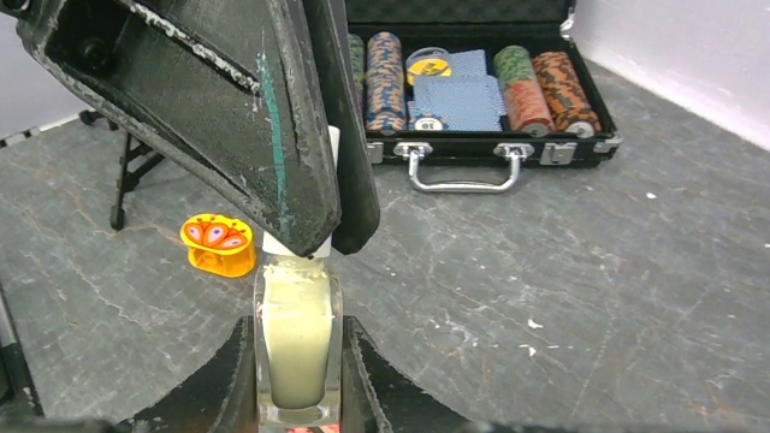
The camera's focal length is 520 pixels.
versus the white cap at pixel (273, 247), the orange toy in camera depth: farther
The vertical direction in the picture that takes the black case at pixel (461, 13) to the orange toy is down.
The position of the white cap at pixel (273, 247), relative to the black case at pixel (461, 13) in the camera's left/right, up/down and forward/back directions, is 195 mm left, 304 mm down and 508 mm back.
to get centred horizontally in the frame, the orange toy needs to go right.
